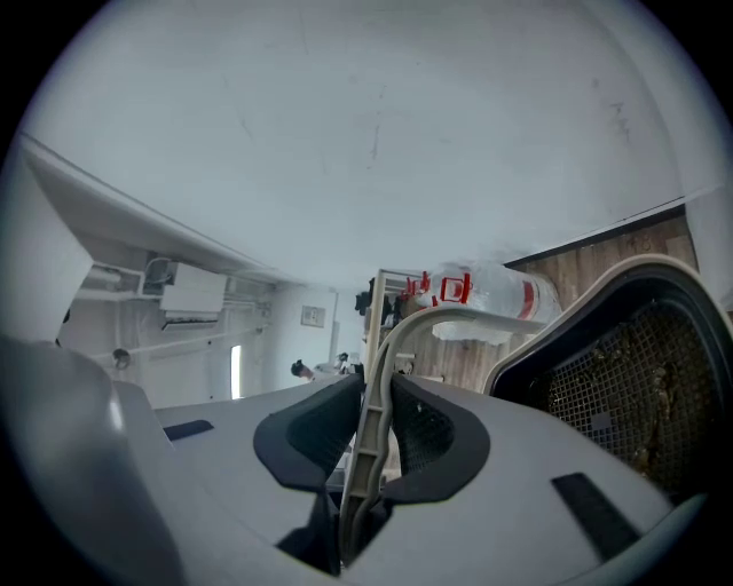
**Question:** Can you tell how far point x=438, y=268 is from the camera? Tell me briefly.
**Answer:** Estimated at 112.5 cm.

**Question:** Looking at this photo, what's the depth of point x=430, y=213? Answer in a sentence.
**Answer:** It's 51.1 cm away.

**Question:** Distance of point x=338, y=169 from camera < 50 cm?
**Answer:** Yes.

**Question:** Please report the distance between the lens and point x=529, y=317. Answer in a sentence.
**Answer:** That's 51.6 cm.

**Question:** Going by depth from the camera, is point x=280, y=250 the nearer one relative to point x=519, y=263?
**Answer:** No.

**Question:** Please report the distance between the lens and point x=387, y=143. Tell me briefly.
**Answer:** Close to 27.6 cm.

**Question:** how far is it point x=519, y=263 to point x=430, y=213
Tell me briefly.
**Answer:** Straight line: 62.7 cm.

